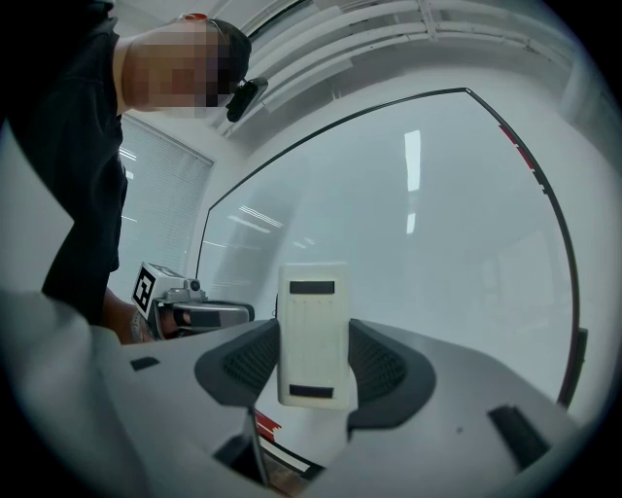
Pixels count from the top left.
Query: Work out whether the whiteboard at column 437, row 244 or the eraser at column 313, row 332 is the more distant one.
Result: The whiteboard is further away.
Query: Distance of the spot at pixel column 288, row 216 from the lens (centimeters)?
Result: Close to 35.0 cm.
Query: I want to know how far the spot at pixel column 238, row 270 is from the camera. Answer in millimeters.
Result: Around 415 mm.
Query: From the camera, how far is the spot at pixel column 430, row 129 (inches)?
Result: That's 8.0 in.
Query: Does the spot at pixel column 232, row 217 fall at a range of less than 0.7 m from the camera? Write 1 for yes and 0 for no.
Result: 1
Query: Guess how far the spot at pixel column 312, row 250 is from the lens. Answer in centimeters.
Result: Roughly 28.7 cm from the viewpoint.
